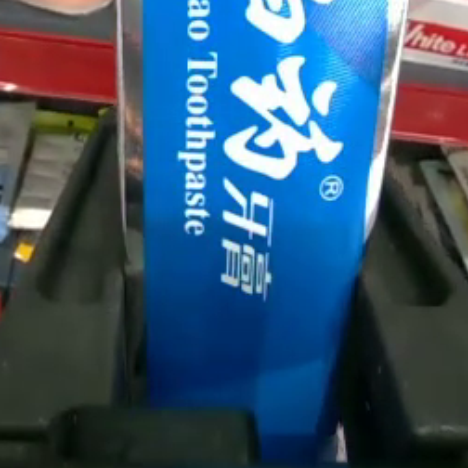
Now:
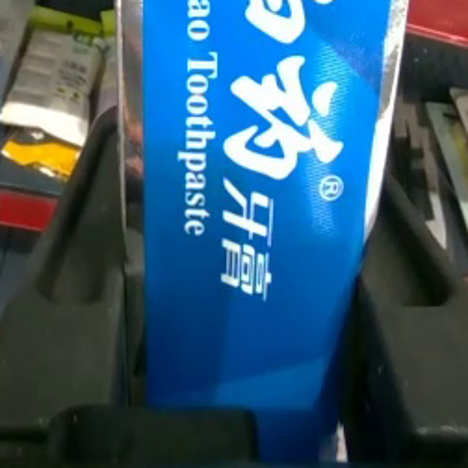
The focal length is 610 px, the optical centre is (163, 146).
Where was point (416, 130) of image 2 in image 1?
[412, 190]
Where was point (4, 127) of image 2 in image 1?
[15, 231]
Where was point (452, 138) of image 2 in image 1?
[449, 194]
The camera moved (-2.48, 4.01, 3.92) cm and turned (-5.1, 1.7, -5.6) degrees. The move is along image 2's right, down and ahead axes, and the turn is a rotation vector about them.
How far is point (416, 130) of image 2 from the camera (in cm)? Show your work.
In image 1: (412, 190)
Lens distortion: small
Corrected for the turn = (412, 190) rotated by (5.1, -1.7, 5.6) degrees = (387, 158)
Disparity in x = 387 - 416 = -29 px
Pixels from centre = 387 - 163 = 224 px
Depth = (focal length * move right - pixels from centre * move ahead) / disparity = (610 * (-2.48) - 224 * 3.92) / (-29) = (-1512.8 - 878.08) / (-29) = -2390.88 / (-29) = 82.4 cm
